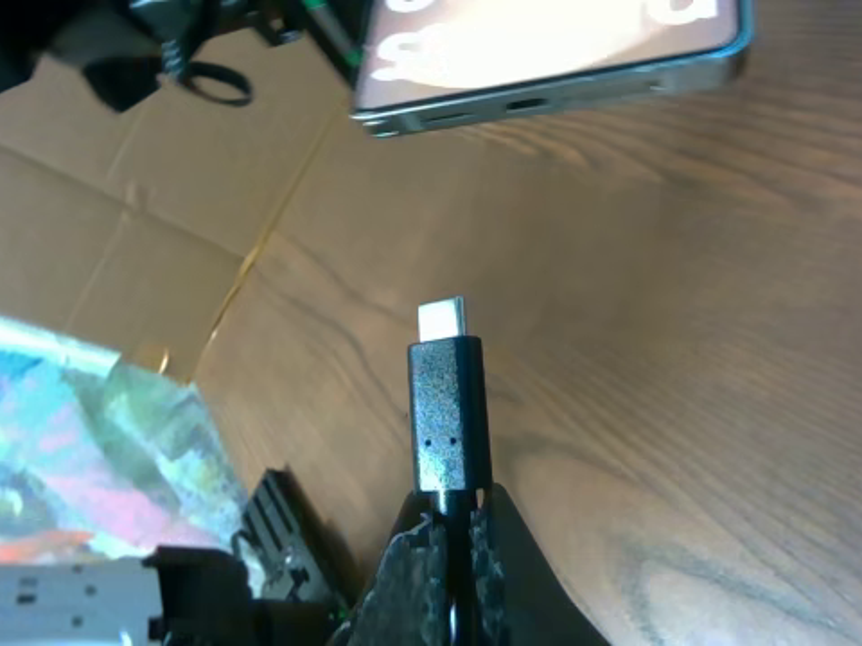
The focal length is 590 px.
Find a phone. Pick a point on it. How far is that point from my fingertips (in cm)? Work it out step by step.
Where the fingertips would meet: at (442, 534), depth ≈ 9.5 cm
Phone: at (471, 61), depth ≈ 11.8 cm
Forward = object depth − fingertip depth = 11.8 − 9.5 = 2.3 cm
Right of the fingertips ≈ 0.6 cm
Down from the fingertips ≈ -8.7 cm
Total distance = √(forward² + right² + down²) = √(2.3² + 0.6² + (-8.7)²) = 9.0 cm
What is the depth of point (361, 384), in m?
0.560
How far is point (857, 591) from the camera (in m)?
0.247
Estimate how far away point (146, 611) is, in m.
0.328
